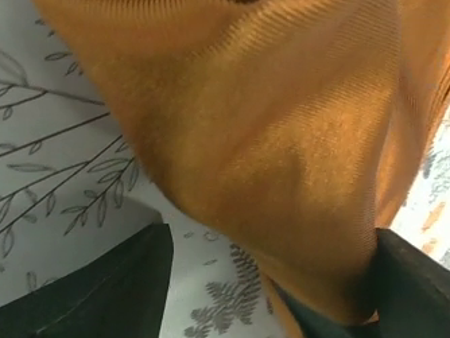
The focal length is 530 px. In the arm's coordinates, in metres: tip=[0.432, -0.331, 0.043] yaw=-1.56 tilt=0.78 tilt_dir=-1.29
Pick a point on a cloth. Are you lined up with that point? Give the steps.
Cloth: at (272, 11)
Where the gripper would land if lowered straight down: (267, 238)
Offset right in the picture ≈ -0.007 m
Offset up in the picture ≈ 0.072 m
Picture right, in the arm's axes = (cos(yaw), sin(yaw)) = (cos(-1.56), sin(-1.56)) = (0.011, -1.000)
Picture up, in the arm's axes = (-sin(yaw), cos(yaw)) = (1.000, 0.011)
Move = offset right · picture right + offset up · picture up = -0.007 · (0.011, -1.000) + 0.072 · (1.000, 0.011) = (0.072, 0.008) m
Target = tip + move = (0.432, -0.331) + (0.072, 0.008) = (0.504, -0.323) m
Length of the move = √(0.072² + 0.008²) = 0.072 m
Lined up (within 0.02 m)? 0.072 ≥ 0.02, so no
